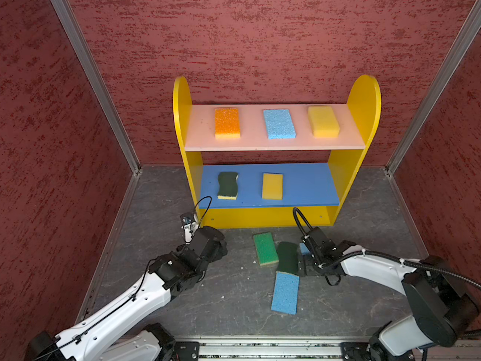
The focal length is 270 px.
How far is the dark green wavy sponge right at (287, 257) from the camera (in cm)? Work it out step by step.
Physical span: about 11.2 cm
Edges: (287, 242), (287, 272)
Apparent span = 272 - 242 = 30 px
Distance = focal length * physical span / apparent span = 270 * 11.2 / 30 = 100.8 cm
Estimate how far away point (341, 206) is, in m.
0.939
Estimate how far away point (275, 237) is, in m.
1.008
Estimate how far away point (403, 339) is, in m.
0.585
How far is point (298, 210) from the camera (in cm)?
84.6
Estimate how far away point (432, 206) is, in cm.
100.0
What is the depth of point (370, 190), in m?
1.152
